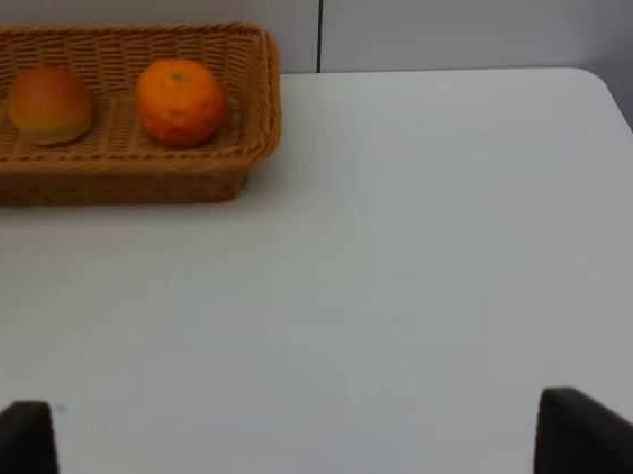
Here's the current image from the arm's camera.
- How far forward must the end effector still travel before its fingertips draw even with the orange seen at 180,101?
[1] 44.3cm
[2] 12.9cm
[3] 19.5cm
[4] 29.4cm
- 1
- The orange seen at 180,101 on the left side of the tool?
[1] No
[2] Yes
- 2
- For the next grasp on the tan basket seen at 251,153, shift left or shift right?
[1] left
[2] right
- 1
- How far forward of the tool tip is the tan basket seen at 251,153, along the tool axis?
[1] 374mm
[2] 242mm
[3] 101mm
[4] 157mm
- 1
